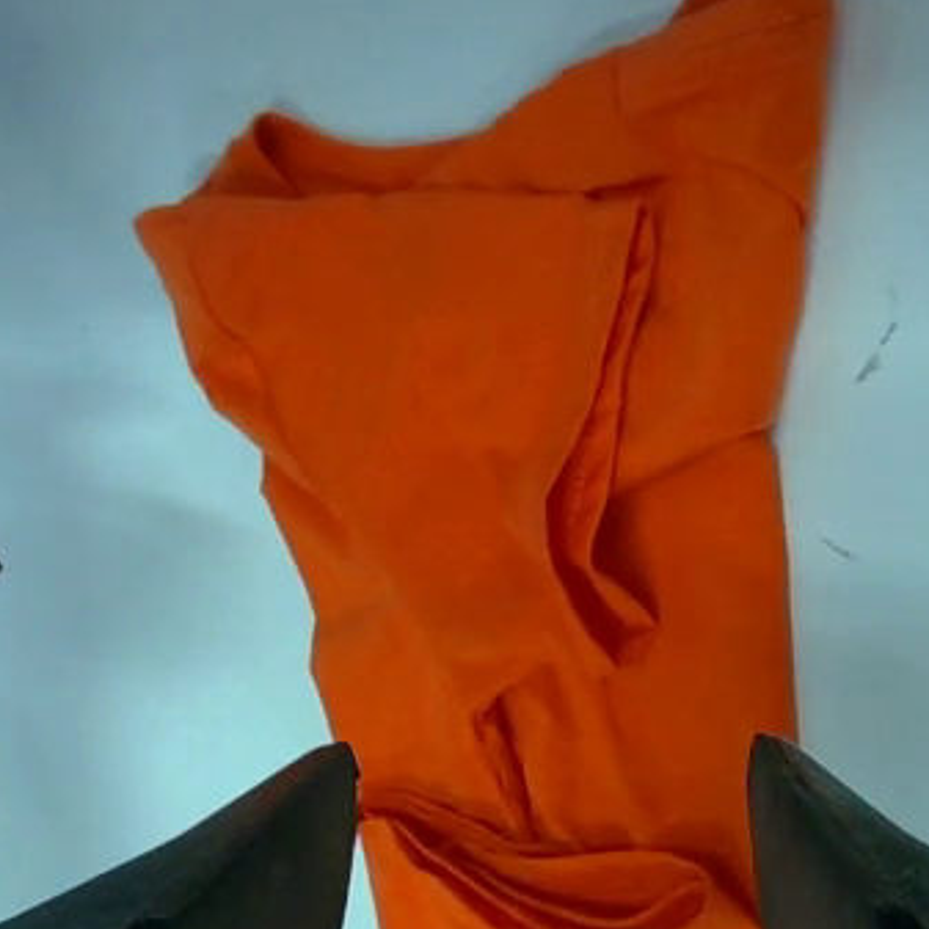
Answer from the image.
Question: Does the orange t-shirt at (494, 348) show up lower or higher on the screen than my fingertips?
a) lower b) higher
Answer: b

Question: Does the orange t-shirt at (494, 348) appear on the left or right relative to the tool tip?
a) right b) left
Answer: b

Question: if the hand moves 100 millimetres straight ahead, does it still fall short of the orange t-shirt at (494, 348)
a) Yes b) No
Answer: a

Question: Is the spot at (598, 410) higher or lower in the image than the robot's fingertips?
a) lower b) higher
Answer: b

